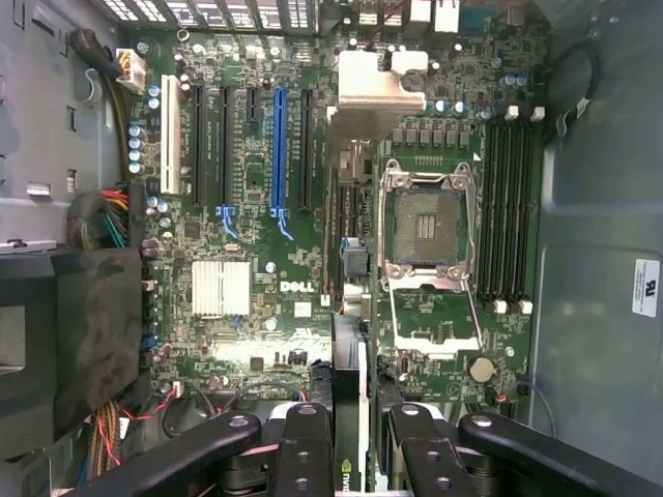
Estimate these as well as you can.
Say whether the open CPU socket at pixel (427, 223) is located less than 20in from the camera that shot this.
yes
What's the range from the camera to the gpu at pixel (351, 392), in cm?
The gpu at pixel (351, 392) sits about 13.2cm away.
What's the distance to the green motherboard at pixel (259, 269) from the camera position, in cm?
Estimated at 32.0cm.
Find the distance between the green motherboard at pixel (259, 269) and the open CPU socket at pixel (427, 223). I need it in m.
I get 0.136m.
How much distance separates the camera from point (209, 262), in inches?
It's 12.4in away.
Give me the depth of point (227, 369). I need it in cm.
The depth is 32.5cm.
